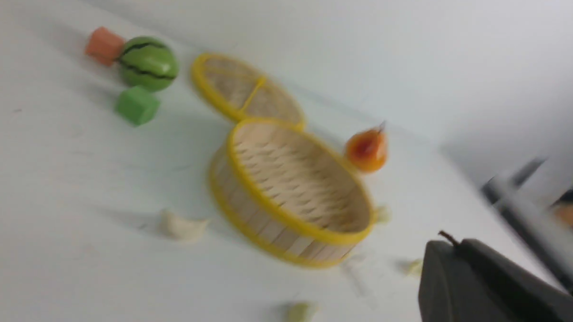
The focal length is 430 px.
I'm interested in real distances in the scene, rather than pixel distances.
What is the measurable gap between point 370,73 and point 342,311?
628 mm

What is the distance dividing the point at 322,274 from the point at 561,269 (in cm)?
106.4

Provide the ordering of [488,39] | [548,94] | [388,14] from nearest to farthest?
1. [388,14]
2. [488,39]
3. [548,94]

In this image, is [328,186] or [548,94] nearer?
[328,186]

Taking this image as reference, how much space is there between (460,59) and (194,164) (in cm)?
76.7

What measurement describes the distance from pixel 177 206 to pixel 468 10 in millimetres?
798

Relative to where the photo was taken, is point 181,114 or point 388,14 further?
point 388,14

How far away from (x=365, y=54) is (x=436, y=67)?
204mm

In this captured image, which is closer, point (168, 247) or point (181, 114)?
point (168, 247)

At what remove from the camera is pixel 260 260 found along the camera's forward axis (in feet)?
1.642

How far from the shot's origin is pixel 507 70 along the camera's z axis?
1113mm

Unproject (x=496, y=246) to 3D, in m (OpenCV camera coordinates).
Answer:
(0.486, 0.199, 1.001)

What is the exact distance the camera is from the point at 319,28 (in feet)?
2.888

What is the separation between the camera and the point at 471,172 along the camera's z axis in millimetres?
1379

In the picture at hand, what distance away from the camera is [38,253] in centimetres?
35.6

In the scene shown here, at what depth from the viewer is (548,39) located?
1.079 metres

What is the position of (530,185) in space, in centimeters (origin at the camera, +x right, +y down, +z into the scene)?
(87.5, 8.6, 154.7)

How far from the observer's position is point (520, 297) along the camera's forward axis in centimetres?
8.9

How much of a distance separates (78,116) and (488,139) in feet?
3.771

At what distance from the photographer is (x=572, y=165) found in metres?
1.520

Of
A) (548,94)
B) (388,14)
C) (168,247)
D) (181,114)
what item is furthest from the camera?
(548,94)

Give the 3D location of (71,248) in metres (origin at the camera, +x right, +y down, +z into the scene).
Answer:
(-0.187, 0.076, 0.376)

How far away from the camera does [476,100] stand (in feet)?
3.793
